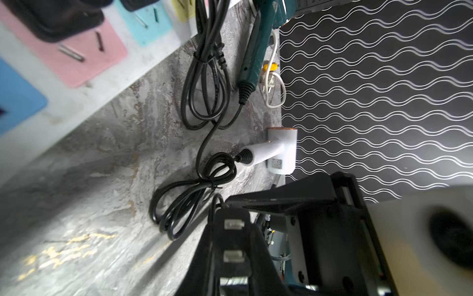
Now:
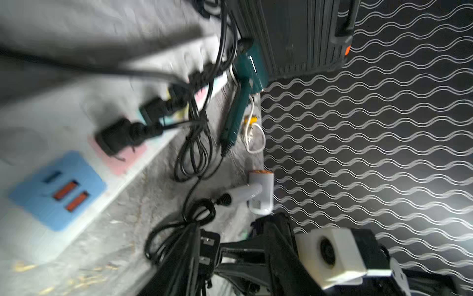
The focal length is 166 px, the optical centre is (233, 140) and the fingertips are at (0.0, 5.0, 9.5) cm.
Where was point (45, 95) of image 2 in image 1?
out of view
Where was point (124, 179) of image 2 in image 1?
[90, 98]
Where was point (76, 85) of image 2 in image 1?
out of view
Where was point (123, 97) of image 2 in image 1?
out of view
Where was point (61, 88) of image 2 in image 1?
out of view
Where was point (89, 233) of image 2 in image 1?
[54, 191]
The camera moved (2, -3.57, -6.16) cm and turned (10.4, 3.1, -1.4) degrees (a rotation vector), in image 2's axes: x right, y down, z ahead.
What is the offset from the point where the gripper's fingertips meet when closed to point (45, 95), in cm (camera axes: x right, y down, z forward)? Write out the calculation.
Same point in image 1: out of view, so can't triangulate
Estimated depth ≈ 9.2 cm
Right of the camera ≈ -10.5 cm
Down from the camera ≈ -2.3 cm
From the fingertips = (right, down, depth) − fingertips = (-10.5, -2.3, 9.2) − (0.0, 5.0, 9.5) = (-10.5, -7.3, -0.3) cm
Would closing now pinch that exact spot? no
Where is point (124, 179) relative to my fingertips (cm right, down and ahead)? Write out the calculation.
Same point in image 1: (90, 98)
Lens distortion: small
Without the rotation = (90, 98) rotated by (-10.4, -3.1, 1.4) degrees = (79, 124)
Shift in y = 124 − 179 = -55 px
Pixels from centre = 124 − 140 = -16 px
Depth = (focal length × move down − pixels from centre × move ahead) ÷ shift = (166 × (-3.57) − (-16) × (-6.16)) ÷ (-55) = (-592.62 − 98.56) ÷ (-55) = -691.18 ÷ (-55) = 12.6 cm
Right of the camera ≈ -8.3 cm
Down from the camera ≈ 2.8 cm
From the fingertips = (right, down, depth) − fingertips = (-8.3, 2.8, 12.6) − (0.0, 5.0, 9.5) = (-8.3, -2.2, 3.1) cm
Would closing now pinch that exact spot? no
